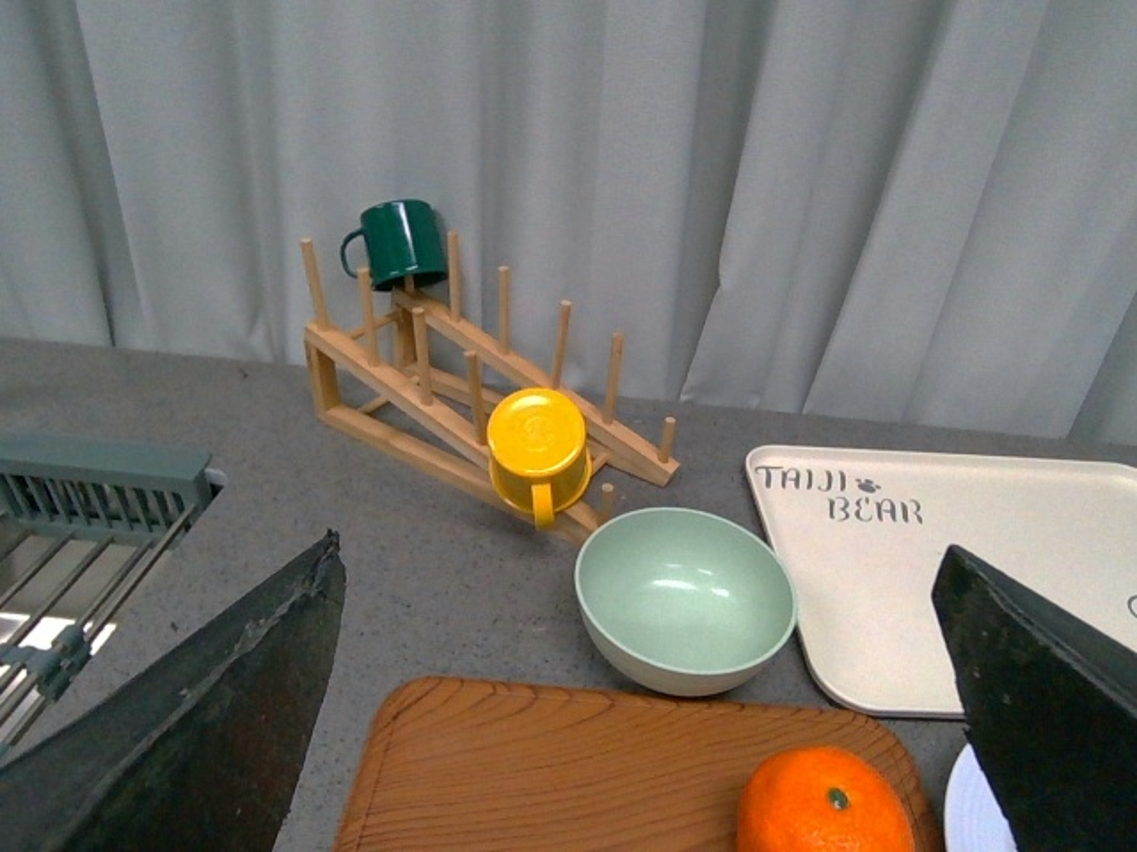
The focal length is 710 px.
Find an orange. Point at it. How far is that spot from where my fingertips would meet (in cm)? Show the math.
Where the fingertips would meet: pixel (639, 564), depth ≈ 10.2 cm
Orange: pixel (814, 797), depth ≈ 30.4 cm
Forward = object depth − fingertip depth = 30.4 − 10.2 = 20.2 cm
Right of the fingertips ≈ 9.6 cm
Down from the fingertips ≈ 13.8 cm
Straight-line distance = √(forward² + right² + down²) = √(20.2² + 9.6² + 13.8²) = 26.3 cm
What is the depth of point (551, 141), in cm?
60.6
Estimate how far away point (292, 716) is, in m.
0.084
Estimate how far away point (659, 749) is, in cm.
38.9
